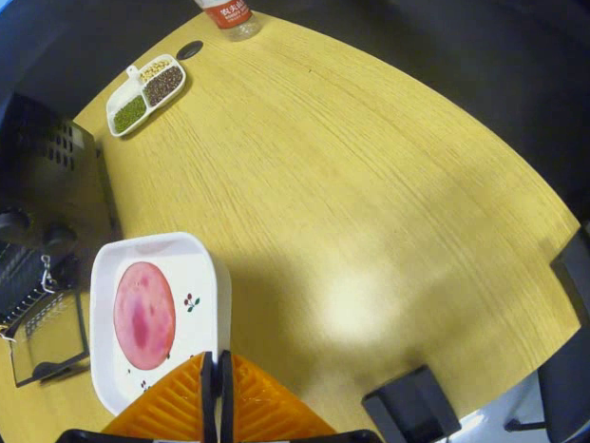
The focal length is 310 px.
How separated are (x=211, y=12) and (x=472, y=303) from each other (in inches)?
19.78

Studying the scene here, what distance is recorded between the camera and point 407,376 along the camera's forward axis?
0.584 ft

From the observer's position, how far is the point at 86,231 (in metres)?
0.287

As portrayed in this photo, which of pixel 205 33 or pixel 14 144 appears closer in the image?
pixel 14 144

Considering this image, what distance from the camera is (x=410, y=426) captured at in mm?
157

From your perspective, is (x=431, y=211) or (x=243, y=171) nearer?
(x=431, y=211)

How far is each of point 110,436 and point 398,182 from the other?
26.3 centimetres

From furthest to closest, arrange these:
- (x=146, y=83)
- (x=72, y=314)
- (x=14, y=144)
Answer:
(x=146, y=83) > (x=72, y=314) > (x=14, y=144)

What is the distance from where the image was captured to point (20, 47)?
0.328m

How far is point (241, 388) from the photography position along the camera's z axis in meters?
0.105

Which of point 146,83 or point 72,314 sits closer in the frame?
point 72,314

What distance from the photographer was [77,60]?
0.451m

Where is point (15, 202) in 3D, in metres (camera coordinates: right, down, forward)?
(-0.258, -0.024, 0.198)

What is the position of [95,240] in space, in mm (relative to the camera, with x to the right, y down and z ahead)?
(-230, 24, 301)

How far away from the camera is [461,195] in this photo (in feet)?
0.736

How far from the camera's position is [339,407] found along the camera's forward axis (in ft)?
0.608

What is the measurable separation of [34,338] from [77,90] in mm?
616

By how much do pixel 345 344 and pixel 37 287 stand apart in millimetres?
400

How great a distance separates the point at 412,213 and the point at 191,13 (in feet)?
2.252

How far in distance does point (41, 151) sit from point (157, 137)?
173mm

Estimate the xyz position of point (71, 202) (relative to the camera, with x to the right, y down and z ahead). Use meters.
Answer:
(-0.243, -0.026, 0.272)

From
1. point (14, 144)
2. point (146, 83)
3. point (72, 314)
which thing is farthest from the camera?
point (146, 83)

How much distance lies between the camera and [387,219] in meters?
0.241
